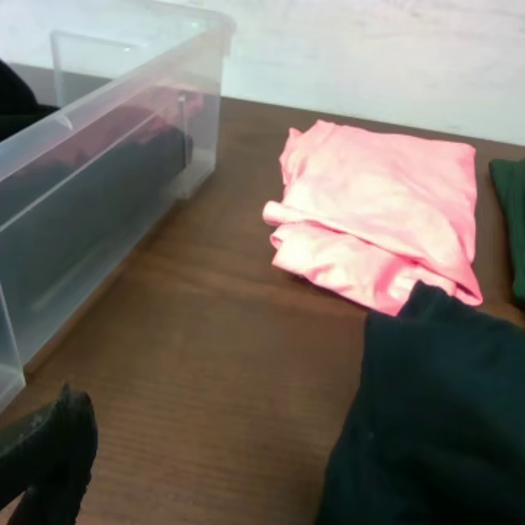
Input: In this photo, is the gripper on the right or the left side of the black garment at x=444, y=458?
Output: left
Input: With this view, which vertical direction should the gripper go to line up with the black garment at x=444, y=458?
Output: down
